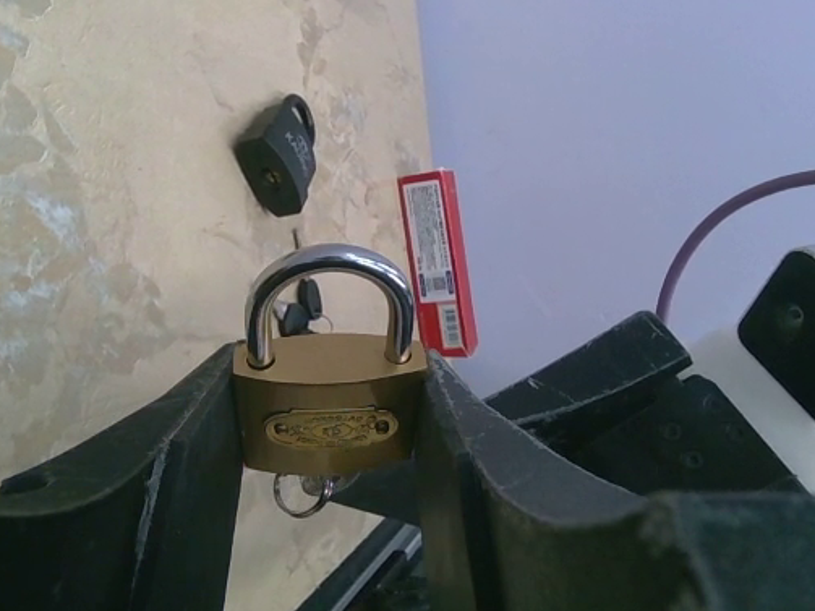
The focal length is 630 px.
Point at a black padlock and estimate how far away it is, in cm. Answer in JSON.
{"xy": [274, 151], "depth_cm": 36.9}
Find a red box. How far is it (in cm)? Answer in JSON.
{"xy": [436, 248], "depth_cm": 63.0}
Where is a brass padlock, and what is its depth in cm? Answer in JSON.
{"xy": [328, 402], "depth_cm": 11.9}
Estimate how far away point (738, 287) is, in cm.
66.8
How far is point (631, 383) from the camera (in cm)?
19.0
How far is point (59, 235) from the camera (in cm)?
25.8
